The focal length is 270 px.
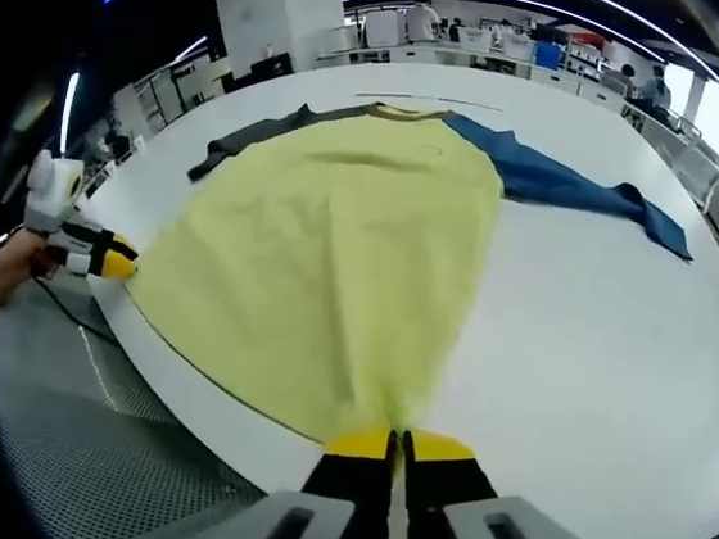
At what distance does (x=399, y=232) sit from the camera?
18.1cm

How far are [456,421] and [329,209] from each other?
17.3 centimetres

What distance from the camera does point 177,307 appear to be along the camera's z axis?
18.8 centimetres

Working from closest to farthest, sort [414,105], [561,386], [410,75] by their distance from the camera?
[561,386] < [414,105] < [410,75]

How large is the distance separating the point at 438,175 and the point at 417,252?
0.289ft

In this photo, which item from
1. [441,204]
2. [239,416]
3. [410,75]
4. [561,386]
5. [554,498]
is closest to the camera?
[554,498]

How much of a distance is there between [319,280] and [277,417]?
8.6cm

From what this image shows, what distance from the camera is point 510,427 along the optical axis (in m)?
0.097

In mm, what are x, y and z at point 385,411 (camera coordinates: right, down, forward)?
(11, 66, 114)

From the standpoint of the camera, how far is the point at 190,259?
0.219m

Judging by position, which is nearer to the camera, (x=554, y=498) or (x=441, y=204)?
(x=554, y=498)

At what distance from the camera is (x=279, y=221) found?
21.7cm

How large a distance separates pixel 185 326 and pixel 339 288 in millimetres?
127

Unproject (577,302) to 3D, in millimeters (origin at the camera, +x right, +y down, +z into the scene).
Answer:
(133, 16, 126)

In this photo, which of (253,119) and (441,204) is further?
(253,119)

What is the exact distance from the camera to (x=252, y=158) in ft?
1.042

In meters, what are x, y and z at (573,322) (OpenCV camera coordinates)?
(0.124, 0.028, 0.119)

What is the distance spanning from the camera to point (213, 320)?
171mm

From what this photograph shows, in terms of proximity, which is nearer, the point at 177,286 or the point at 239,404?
the point at 239,404

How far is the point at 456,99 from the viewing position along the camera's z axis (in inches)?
15.78

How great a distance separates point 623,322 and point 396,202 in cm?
18.6

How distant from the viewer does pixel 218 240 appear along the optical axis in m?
0.223

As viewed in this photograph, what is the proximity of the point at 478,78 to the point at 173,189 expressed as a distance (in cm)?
74.0
